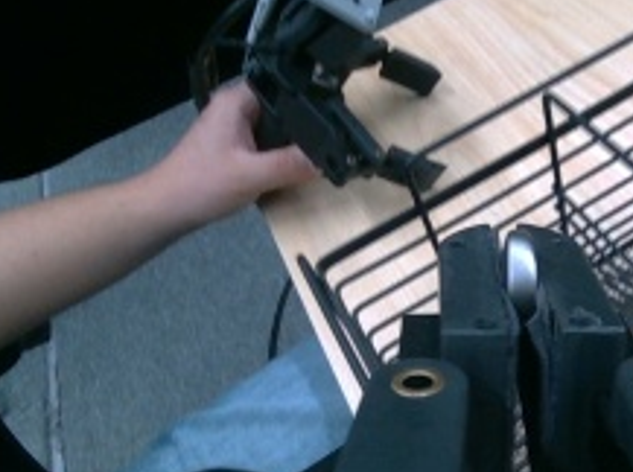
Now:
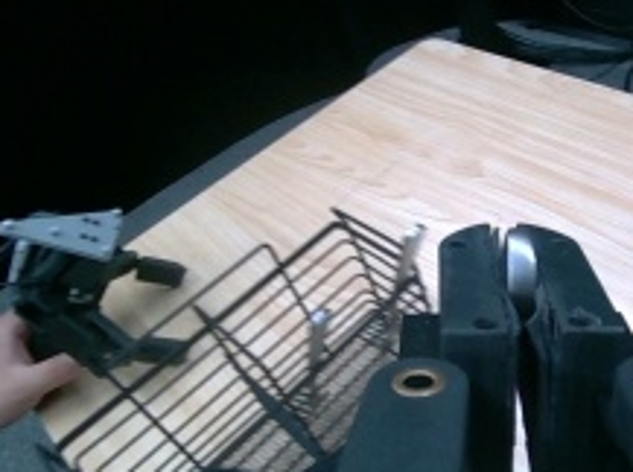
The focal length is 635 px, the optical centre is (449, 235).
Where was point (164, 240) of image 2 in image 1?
[419, 35]
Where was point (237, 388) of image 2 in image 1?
hidden
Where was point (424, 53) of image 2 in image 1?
out of view
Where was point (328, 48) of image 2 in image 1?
out of view
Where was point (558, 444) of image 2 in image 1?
on the gripper
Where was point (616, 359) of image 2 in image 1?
on the gripper
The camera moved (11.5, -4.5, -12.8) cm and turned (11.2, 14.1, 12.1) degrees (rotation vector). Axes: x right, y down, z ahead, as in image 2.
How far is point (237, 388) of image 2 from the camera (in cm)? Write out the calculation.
In image 1: hidden, so can't triangulate
Estimated depth ≈ 48.4 cm
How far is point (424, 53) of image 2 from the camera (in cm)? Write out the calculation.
In image 1: out of view, so can't triangulate
Estimated depth ≈ 80.3 cm
